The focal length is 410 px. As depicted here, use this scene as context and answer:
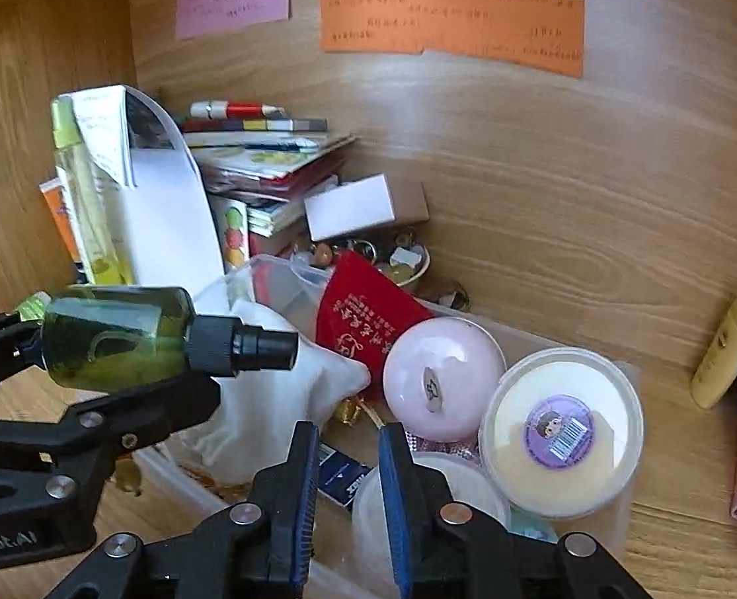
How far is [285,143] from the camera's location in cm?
29.0

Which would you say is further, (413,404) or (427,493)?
(413,404)

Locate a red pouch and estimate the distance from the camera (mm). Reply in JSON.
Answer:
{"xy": [365, 310], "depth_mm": 234}

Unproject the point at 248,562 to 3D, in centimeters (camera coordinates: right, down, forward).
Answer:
(-2.2, 4.9, 6.2)

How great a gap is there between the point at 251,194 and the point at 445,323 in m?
0.175

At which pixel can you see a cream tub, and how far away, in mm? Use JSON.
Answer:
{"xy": [560, 432], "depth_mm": 140}

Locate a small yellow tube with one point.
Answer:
[725,359]

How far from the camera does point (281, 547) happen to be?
0.066 m

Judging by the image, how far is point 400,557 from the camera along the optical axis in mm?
69

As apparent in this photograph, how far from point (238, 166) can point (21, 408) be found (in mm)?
271

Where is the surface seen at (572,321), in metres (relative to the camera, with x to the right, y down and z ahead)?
(0.179, 0.016, 0.326)

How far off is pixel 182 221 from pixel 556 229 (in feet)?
0.966

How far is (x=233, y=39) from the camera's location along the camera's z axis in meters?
0.325

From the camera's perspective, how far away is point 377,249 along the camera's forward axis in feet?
1.008

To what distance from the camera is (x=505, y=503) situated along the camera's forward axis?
0.144m

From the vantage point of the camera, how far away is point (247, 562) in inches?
2.45

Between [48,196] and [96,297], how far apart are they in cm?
32.8

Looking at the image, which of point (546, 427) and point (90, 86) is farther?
point (90, 86)

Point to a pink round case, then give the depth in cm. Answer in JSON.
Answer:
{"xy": [444, 379], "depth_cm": 17.5}

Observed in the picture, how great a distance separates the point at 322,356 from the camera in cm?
21.7

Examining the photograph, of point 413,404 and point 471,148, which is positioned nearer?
point 413,404

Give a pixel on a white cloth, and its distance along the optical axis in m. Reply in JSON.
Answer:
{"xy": [279, 412], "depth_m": 0.203}
